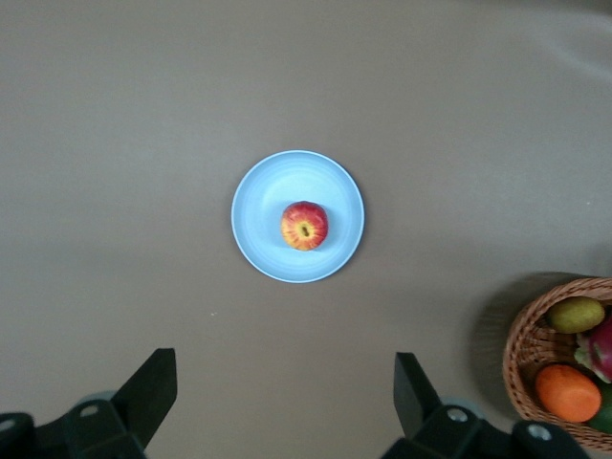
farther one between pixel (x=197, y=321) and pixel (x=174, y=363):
pixel (x=197, y=321)
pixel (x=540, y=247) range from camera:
0.56 m
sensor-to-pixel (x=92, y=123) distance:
0.59 m
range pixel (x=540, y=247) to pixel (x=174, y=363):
0.58 m
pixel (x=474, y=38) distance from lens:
0.54 m
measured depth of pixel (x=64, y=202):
0.60 m
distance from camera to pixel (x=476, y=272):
0.57 m
